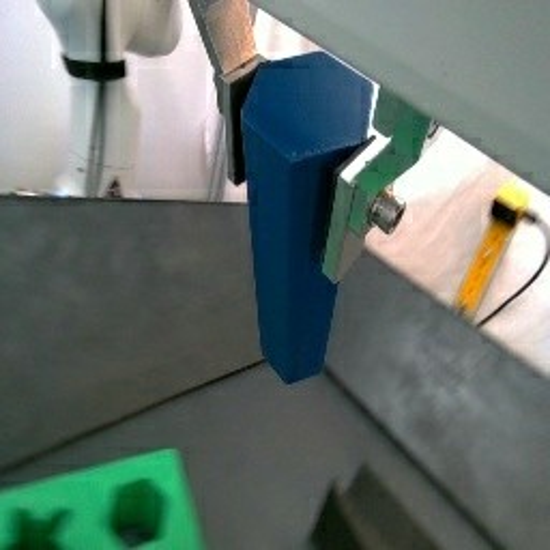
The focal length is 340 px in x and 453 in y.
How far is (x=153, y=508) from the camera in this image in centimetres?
30.8

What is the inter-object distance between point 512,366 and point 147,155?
91.0 centimetres

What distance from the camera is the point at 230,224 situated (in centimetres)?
57.3

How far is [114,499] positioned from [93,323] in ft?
0.537

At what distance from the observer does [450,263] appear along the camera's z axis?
65.5 centimetres

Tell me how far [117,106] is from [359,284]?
0.496 metres

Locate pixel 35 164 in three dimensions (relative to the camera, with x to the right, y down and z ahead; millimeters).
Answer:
(-536, -195, 766)

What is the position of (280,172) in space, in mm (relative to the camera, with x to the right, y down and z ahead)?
(4, -27, 117)

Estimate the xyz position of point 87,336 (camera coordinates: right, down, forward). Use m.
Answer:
(-0.212, 0.052, 0.390)

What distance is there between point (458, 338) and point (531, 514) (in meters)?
0.201

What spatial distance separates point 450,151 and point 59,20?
2.224ft

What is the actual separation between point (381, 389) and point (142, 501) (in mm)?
397

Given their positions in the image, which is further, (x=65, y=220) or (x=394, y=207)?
(x=65, y=220)

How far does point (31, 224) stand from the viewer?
1.205 ft

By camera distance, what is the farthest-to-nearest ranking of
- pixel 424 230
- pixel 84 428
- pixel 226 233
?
pixel 424 230
pixel 226 233
pixel 84 428

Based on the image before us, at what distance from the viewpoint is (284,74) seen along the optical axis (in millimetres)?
135

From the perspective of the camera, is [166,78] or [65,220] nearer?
[65,220]

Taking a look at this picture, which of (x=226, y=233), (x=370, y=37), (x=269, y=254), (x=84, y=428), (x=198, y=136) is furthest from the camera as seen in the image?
(x=198, y=136)

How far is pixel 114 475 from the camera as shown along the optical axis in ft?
0.986

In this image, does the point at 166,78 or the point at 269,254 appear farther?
the point at 166,78

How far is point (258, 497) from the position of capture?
392 millimetres

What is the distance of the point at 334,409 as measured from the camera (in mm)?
555

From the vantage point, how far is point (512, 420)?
49.2 centimetres
